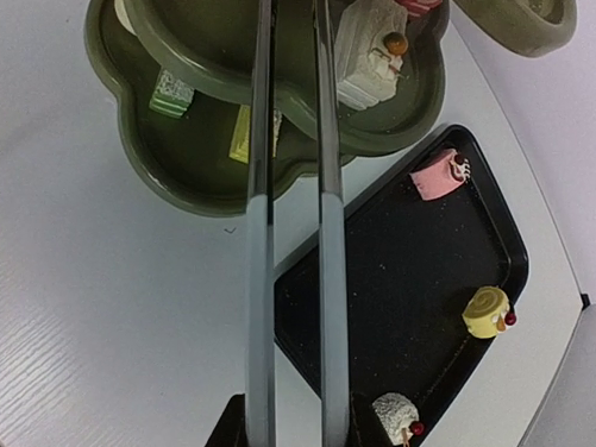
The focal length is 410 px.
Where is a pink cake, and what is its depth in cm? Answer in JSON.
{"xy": [443, 172], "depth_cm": 39.6}
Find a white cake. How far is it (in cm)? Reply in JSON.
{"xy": [396, 419], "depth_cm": 34.4}
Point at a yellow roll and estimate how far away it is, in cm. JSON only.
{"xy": [485, 312], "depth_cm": 42.1}
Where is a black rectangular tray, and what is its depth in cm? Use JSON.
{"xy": [406, 276], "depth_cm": 40.9}
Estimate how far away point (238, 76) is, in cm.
19.1
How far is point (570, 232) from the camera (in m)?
0.609
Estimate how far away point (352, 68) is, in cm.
20.0
